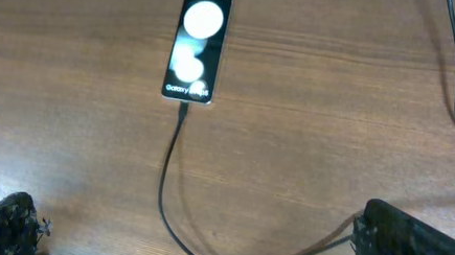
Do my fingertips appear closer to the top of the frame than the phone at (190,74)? no
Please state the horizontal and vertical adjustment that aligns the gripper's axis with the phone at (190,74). left by 16 mm, down by 105 mm
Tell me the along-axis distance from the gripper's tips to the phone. ~361 mm
